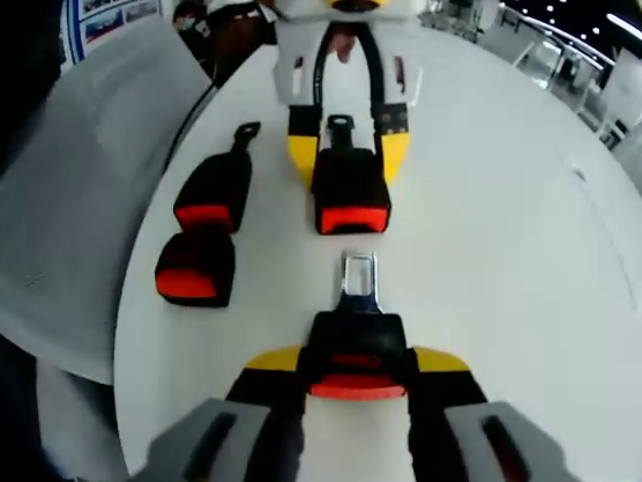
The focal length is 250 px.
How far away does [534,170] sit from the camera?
0.723ft

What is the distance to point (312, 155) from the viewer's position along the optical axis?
16.7cm

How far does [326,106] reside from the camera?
0.28 m

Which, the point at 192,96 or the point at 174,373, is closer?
the point at 174,373

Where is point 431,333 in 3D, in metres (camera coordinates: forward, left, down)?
(0.133, -0.067, 0.058)

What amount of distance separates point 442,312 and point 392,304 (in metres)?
0.04

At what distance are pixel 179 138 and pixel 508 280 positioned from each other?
1.291 ft

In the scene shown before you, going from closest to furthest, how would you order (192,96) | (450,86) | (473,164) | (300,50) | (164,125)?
1. (300,50)
2. (473,164)
3. (164,125)
4. (192,96)
5. (450,86)

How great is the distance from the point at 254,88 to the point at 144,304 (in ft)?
1.12

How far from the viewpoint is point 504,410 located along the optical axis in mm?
43

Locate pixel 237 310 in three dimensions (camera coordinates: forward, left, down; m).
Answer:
(0.145, 0.054, 0.044)

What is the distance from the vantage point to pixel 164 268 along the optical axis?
5.02 inches

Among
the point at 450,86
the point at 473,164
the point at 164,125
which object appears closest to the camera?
the point at 473,164

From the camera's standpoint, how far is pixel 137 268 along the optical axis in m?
0.16

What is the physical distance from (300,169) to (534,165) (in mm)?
310

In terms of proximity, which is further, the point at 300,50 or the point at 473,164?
the point at 473,164

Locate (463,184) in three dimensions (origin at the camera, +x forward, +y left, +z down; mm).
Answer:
(200, -135, -55)

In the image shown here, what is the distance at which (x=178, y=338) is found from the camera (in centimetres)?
13.4

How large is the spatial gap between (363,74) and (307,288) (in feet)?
1.26

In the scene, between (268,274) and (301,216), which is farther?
(301,216)

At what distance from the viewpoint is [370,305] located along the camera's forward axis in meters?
0.14

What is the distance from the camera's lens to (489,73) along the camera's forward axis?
478 millimetres

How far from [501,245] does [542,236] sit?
67mm
